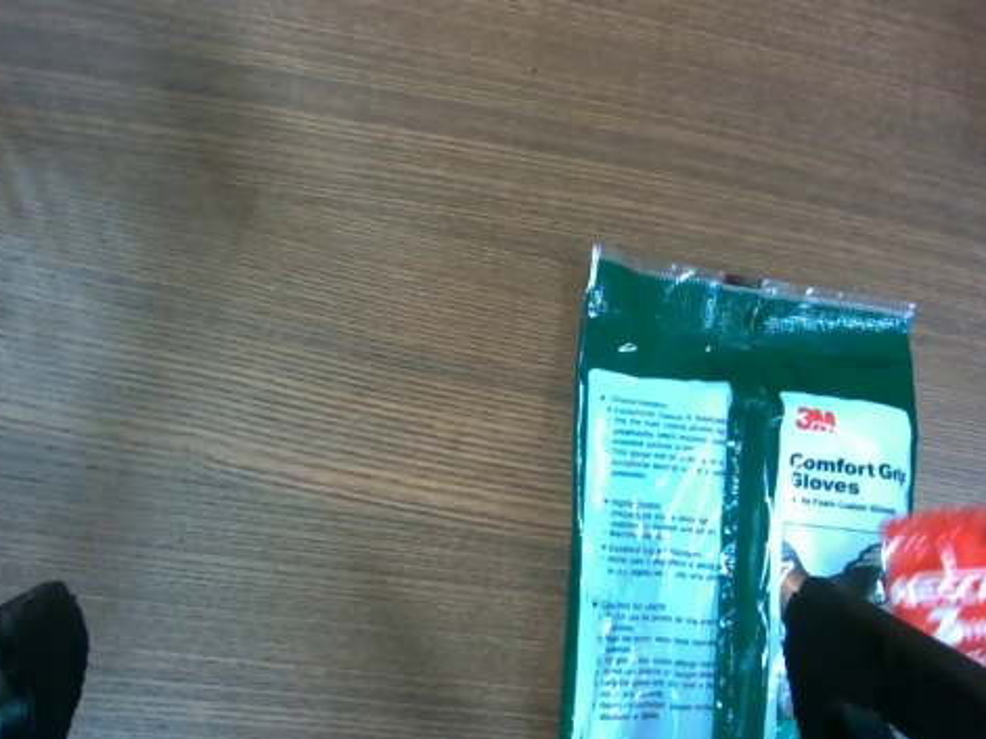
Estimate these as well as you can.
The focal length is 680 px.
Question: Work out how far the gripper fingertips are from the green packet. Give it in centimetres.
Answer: 17.8 cm

